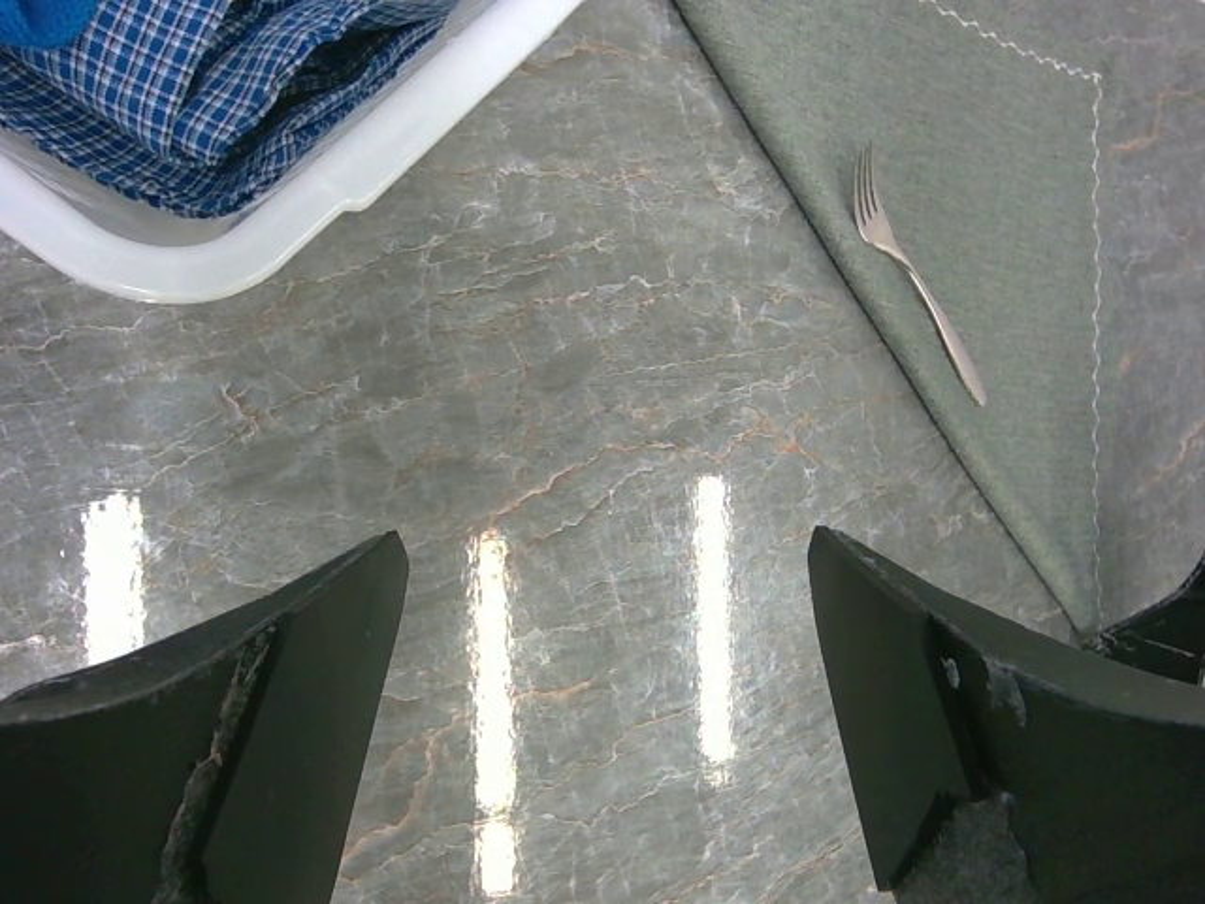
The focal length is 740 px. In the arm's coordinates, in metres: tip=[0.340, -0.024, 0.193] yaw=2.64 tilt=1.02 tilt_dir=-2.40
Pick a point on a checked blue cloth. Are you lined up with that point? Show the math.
Checked blue cloth: pixel (185, 102)
Going straight down, the gripper lands at: (410, 523)
Gap right in the picture ~ -0.083 m
Gap up in the picture ~ 0.124 m
Picture right, in the arm's axes = (cos(yaw), sin(yaw)) = (cos(2.64), sin(2.64)) = (-0.877, 0.481)
Picture up, in the arm's axes = (-sin(yaw), cos(yaw)) = (-0.481, -0.877)
Move = gap right * picture right + gap up * picture up = -0.083 * (-0.877, 0.481) + 0.124 * (-0.481, -0.877) = (0.013, -0.149) m
Target = tip + move = (0.340, -0.024) + (0.013, -0.149) = (0.353, -0.173) m
Distance to move = sqrt(0.013**2 + (-0.149)**2) = 0.150 m
Lined up (within 0.02 m)? 0.150 >= 0.02, so no
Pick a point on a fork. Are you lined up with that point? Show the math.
Fork: pixel (868, 211)
Going straight down, the gripper lands at: (410, 523)
Gap right in the picture ~ 0.270 m
Gap up in the picture ~ 0.182 m
Picture right, in the arm's axes = (cos(yaw), sin(yaw)) = (cos(2.64), sin(2.64)) = (-0.877, 0.481)
Picture up, in the arm's axes = (-sin(yaw), cos(yaw)) = (-0.481, -0.877)
Move = gap right * picture right + gap up * picture up = 0.270 * (-0.877, 0.481) + 0.182 * (-0.481, -0.877) = (-0.324, -0.030) m
Target = tip + move = (0.340, -0.024) + (-0.324, -0.030) = (0.016, -0.054) m
Distance to move = sqrt((-0.324)**2 + (-0.030)**2) = 0.325 m
Lined up (within 0.02 m)? 0.325 >= 0.02, so no
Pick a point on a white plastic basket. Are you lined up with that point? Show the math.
White plastic basket: pixel (127, 249)
Going straight down, the gripper lands at: (410, 523)
Gap right in the picture ~ -0.092 m
Gap up in the picture ~ 0.072 m
Picture right, in the arm's axes = (cos(yaw), sin(yaw)) = (cos(2.64), sin(2.64)) = (-0.877, 0.481)
Picture up, in the arm's axes = (-sin(yaw), cos(yaw)) = (-0.481, -0.877)
Move = gap right * picture right + gap up * picture up = -0.092 * (-0.877, 0.481) + 0.072 * (-0.481, -0.877) = (0.046, -0.107) m
Target = tip + move = (0.340, -0.024) + (0.046, -0.107) = (0.386, -0.131) m
Distance to move = sqrt(0.046**2 + (-0.107)**2) = 0.116 m
Lined up (within 0.02 m)? 0.116 >= 0.02, so no
